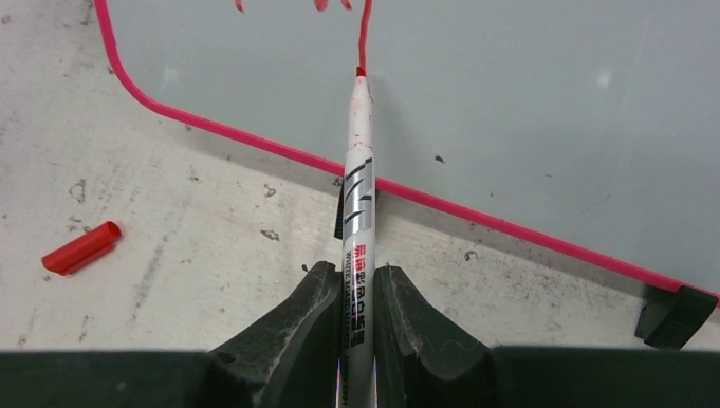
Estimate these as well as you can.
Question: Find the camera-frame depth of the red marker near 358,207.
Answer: About 0.142 m.

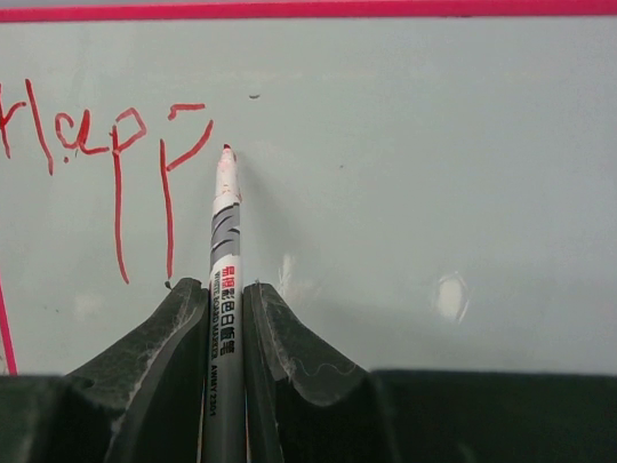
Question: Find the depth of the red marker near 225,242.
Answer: About 0.151 m.

